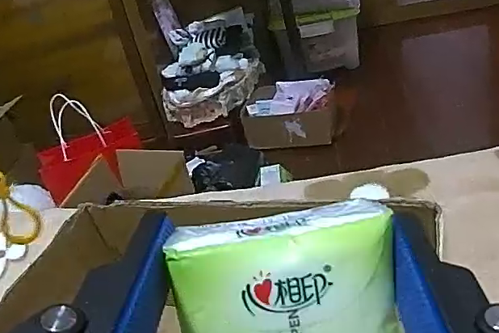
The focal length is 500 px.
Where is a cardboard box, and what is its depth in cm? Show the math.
Pixel: (293, 128)
Edge pixels: (241, 119), (334, 112)
Size in the image = √((334 − 241)² + (119 − 112)²) = 93 px
Physical size ≈ 24.3 cm
Depth = focal length × physical size ÷ size in the image = 500 × 24.3 ÷ 93 = 130.6 cm
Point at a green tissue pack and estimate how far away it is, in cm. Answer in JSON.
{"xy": [284, 304], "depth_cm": 9.9}
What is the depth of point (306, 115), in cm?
128.7
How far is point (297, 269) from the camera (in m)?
0.100
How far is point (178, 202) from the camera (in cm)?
30.8
